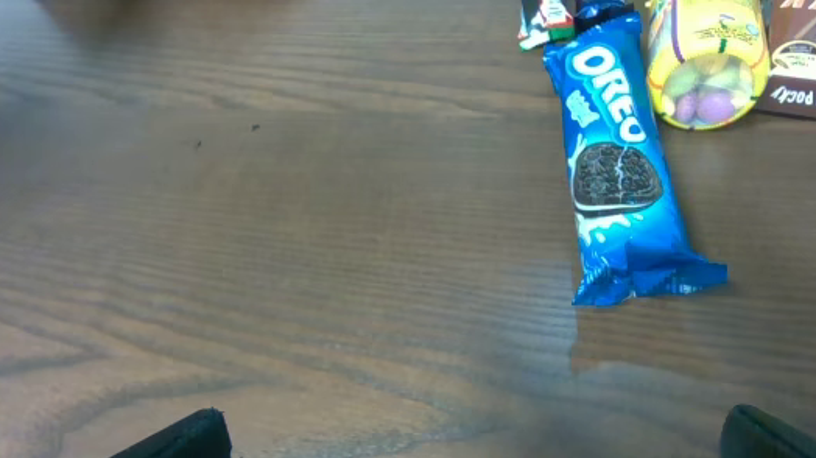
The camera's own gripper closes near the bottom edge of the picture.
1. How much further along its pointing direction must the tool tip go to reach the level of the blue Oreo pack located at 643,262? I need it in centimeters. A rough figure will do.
11
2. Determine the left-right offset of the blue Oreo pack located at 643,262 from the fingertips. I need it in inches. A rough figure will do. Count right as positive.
3
